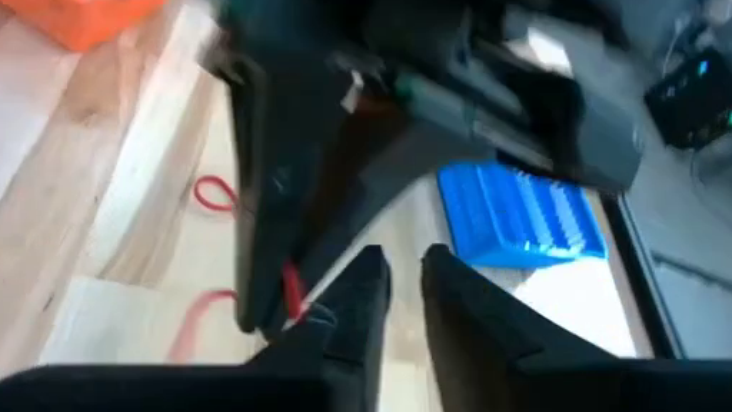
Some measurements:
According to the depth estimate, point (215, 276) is 27 cm from the camera.
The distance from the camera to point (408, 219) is 36 cm.
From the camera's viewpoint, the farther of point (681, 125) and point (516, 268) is point (681, 125).
